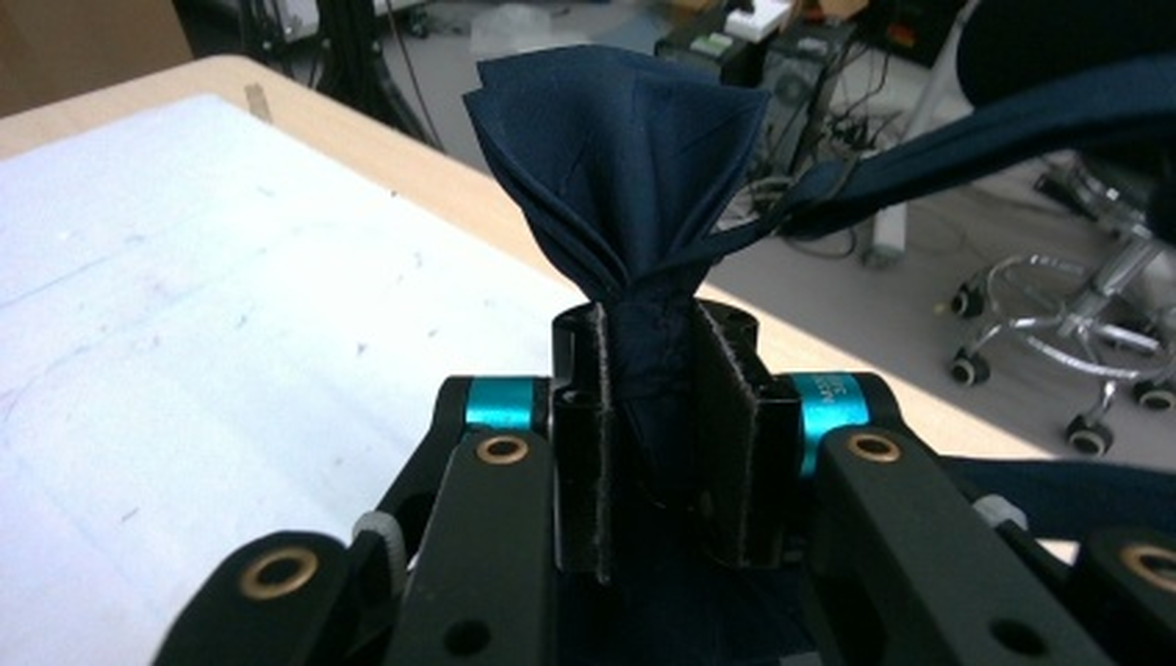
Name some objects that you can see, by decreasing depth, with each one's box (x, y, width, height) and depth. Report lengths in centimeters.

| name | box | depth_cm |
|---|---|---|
| black computer tower | [749, 22, 105, 158] | 142.1 |
| black tripod | [316, 0, 122, 147] | 116.9 |

